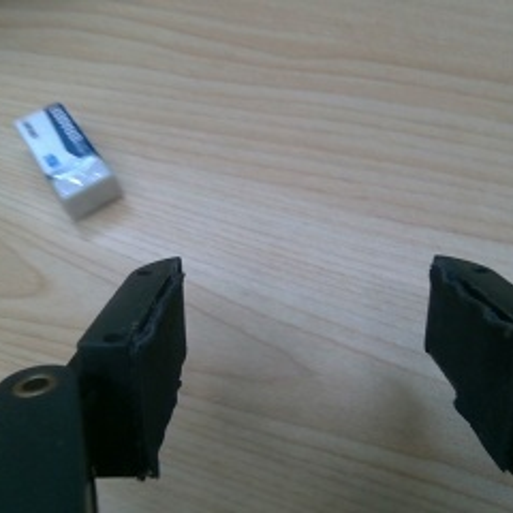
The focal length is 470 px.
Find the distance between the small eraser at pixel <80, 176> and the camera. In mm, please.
143mm
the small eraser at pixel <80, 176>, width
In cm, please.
1.7cm
